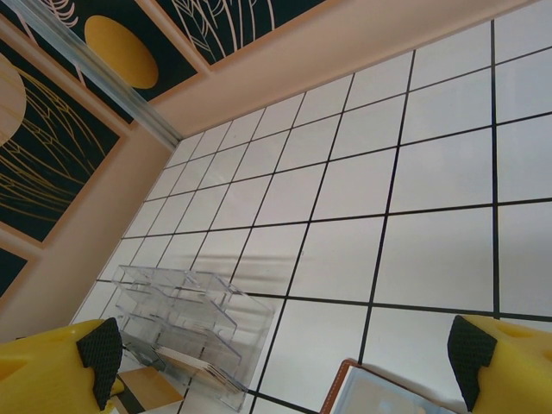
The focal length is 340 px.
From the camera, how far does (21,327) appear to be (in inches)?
25.57

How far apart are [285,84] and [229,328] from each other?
0.48 m

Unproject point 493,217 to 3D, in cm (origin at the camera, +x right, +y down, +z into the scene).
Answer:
(18.8, 0.6, 29.1)

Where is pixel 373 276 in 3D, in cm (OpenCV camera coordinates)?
(9.4, 6.3, 32.7)

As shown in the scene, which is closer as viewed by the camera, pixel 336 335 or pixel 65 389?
pixel 65 389

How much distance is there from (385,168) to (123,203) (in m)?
0.65

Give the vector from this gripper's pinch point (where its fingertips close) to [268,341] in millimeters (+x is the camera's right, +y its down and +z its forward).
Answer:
(-9, 103, 263)

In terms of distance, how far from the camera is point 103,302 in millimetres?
623

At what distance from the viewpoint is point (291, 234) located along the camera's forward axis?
0.43m

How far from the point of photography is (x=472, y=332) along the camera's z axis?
0.08 m

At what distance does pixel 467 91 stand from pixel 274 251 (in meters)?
0.30

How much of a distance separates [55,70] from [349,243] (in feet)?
2.53

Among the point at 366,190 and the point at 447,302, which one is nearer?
the point at 447,302

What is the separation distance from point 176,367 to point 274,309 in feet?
0.45

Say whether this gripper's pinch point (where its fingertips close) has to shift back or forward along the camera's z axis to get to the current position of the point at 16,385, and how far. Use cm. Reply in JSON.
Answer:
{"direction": "back", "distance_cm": 3.2}

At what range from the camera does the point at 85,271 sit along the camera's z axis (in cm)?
73.9

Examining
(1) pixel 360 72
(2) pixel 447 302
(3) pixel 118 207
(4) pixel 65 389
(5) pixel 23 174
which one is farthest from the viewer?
(3) pixel 118 207

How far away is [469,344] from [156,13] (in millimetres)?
748

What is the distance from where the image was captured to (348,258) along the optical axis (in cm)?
35.7

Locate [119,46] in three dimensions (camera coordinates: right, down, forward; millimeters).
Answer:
(-344, -362, 743)

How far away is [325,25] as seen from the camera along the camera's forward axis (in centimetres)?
55.6

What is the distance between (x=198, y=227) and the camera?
57.8 centimetres

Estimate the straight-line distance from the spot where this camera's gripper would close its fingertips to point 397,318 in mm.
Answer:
229

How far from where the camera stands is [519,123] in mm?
329

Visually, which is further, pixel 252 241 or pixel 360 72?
pixel 360 72

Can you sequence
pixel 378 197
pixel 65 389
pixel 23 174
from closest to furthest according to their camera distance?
pixel 65 389 < pixel 378 197 < pixel 23 174

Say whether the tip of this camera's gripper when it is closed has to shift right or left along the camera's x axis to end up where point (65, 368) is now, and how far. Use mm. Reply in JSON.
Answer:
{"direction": "left", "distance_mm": 47}
